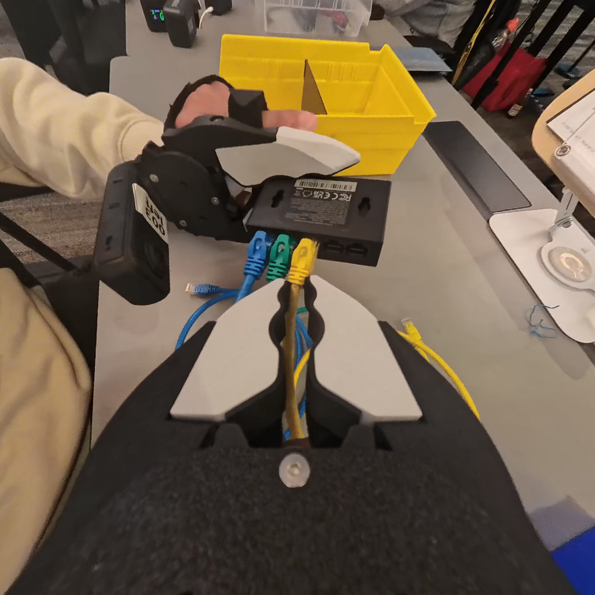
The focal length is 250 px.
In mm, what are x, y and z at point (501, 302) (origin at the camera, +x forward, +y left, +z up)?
(350, -286, -7)

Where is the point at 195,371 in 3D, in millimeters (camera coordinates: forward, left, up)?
(74, 30, -22)

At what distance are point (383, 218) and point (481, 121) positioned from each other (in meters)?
0.651

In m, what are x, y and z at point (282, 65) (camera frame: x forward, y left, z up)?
(0.428, 0.025, 0.397)

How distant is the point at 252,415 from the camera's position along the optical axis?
68mm

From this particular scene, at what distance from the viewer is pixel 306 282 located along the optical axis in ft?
0.392

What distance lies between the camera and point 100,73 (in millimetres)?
800

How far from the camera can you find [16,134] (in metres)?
0.249

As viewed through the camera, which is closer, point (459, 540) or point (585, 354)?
point (459, 540)

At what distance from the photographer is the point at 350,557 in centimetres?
3.9

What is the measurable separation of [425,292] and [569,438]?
0.217 meters

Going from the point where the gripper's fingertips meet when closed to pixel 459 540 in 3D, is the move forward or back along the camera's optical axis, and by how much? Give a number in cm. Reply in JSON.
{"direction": "back", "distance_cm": 10.2}

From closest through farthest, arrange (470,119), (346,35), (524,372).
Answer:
1. (524,372)
2. (470,119)
3. (346,35)

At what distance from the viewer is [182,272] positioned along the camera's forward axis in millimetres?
317

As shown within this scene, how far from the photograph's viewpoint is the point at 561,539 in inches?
9.32

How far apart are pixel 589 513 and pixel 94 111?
2.104 feet

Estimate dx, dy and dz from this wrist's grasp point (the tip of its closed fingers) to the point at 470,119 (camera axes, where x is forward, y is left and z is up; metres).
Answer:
(0.414, -0.388, 0.388)

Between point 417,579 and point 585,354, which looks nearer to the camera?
point 417,579

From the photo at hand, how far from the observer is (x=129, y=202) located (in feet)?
0.530

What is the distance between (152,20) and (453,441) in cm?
93.1

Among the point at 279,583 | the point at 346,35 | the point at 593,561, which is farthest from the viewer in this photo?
the point at 346,35

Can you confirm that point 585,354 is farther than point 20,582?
Yes

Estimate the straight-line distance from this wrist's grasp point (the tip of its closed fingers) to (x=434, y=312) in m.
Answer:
0.263

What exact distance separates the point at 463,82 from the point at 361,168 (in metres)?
1.132

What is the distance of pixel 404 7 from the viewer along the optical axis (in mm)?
791

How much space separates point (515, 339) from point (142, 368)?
45.3cm

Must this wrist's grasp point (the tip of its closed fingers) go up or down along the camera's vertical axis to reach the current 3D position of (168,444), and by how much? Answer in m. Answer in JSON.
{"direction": "down", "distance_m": 0.043}
